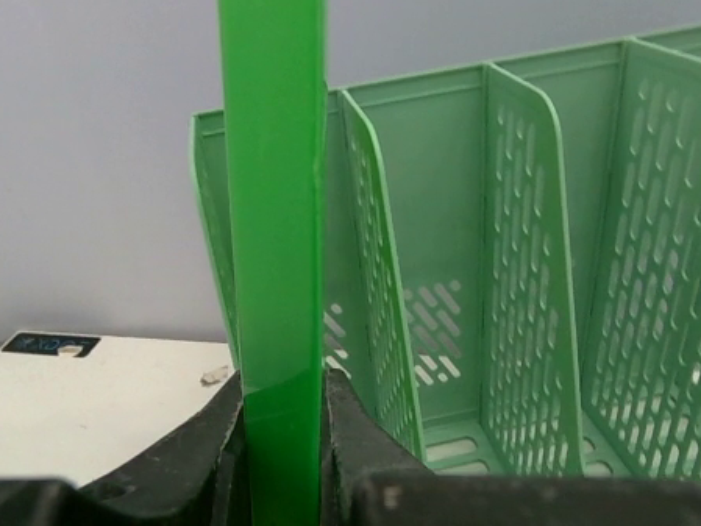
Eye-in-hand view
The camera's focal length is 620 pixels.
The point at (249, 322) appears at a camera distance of 9 cm.
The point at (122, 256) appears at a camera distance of 59 cm.
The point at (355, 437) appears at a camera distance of 10 cm.
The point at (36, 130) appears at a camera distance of 53 cm.
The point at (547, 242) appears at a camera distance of 30 cm.
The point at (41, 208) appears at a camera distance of 57 cm.
